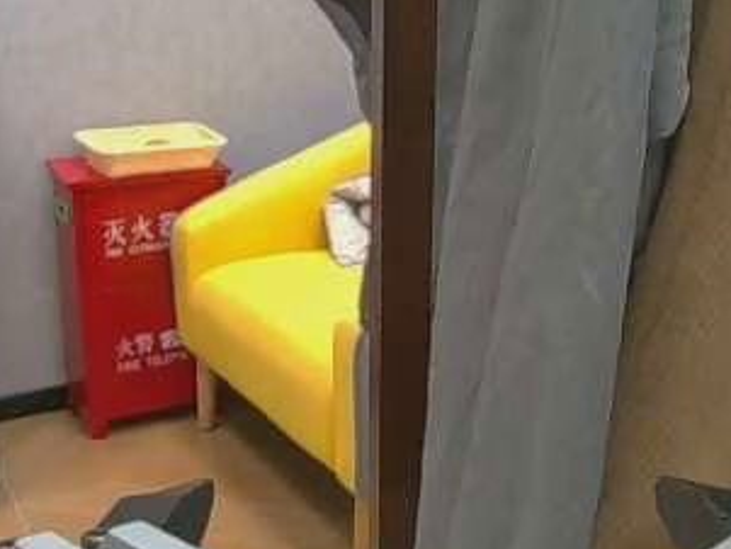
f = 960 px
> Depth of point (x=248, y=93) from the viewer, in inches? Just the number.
90
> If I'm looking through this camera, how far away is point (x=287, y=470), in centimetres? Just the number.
195
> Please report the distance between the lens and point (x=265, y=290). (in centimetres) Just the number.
177
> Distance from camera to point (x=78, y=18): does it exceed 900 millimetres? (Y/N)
Y
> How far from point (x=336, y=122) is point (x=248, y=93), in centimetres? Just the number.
25
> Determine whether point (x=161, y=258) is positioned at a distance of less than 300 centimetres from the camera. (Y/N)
Y
